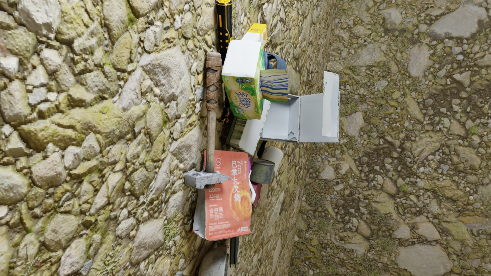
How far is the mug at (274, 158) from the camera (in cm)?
142.5
